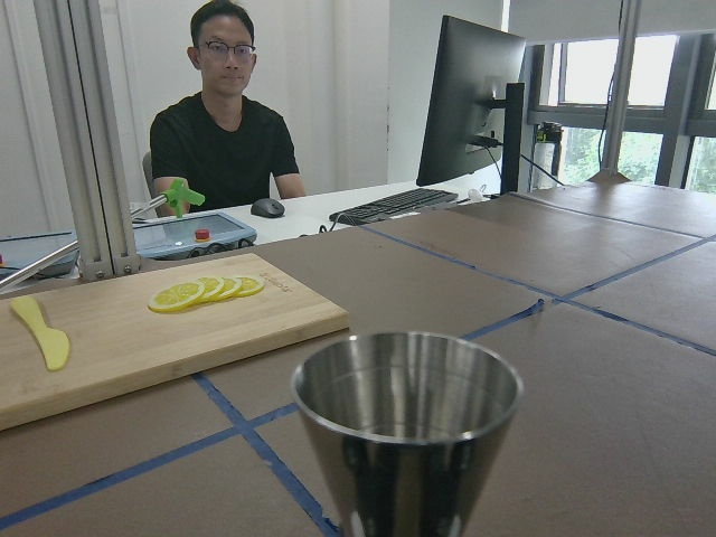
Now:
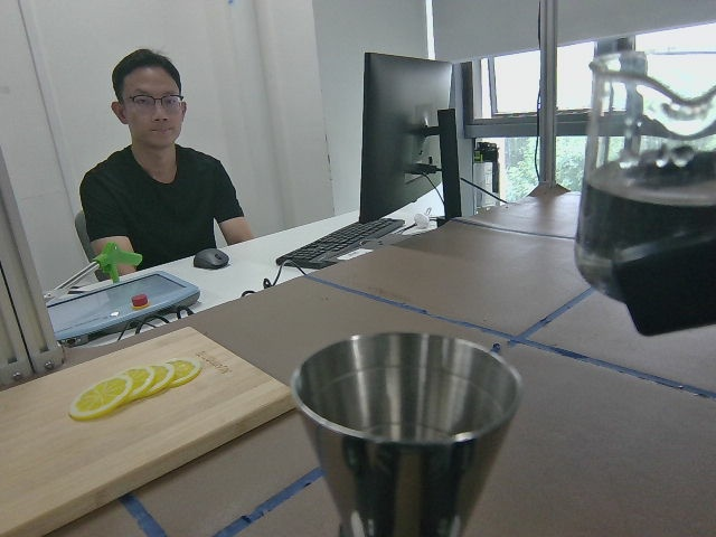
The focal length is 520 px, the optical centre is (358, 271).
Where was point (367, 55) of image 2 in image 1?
[445, 18]
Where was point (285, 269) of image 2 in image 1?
[339, 223]
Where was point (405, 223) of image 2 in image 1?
[458, 196]
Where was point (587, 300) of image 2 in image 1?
[636, 275]
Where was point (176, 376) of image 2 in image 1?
[242, 288]
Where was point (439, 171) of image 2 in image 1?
[500, 145]
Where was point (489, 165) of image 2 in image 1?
[551, 146]
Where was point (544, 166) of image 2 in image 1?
[607, 153]
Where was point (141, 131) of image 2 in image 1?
[212, 77]
